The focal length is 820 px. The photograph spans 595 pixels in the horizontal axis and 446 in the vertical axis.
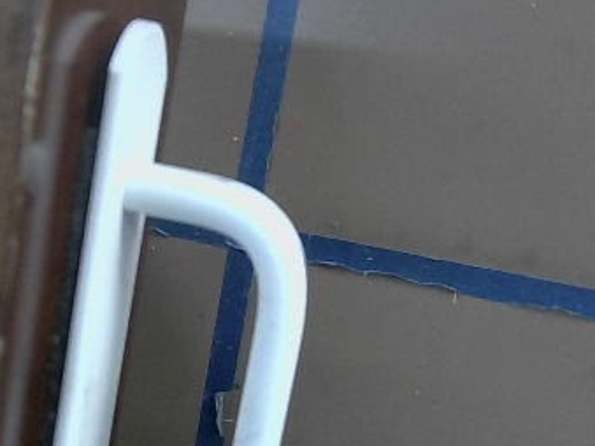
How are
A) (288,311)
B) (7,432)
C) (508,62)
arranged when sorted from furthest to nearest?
(508,62)
(288,311)
(7,432)

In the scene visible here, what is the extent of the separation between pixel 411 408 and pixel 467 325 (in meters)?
0.033

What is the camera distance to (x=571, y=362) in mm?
257

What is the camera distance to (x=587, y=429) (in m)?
0.258

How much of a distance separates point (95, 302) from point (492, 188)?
0.565ft

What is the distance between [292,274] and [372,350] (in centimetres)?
15.1

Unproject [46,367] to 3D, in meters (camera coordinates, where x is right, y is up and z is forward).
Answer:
(-0.033, -0.019, 0.105)

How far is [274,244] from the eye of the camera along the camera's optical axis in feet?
0.393

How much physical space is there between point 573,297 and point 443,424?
0.057 metres

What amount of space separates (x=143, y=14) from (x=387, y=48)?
148 mm

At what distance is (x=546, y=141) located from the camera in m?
0.255

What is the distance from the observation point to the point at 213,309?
0.272m

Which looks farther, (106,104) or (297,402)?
(297,402)

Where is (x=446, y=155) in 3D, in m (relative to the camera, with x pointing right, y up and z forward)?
(0.046, 0.021, 0.259)

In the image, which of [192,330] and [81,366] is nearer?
[81,366]

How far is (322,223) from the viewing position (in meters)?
0.266

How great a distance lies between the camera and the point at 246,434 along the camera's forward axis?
0.408 ft

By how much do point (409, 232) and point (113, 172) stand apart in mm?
164

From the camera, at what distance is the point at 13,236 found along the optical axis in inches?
3.65

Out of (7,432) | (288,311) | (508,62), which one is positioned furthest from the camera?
(508,62)

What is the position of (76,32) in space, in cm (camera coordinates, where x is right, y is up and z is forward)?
(-2.6, 2.3, 9.8)

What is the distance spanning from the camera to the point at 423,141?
0.260 metres
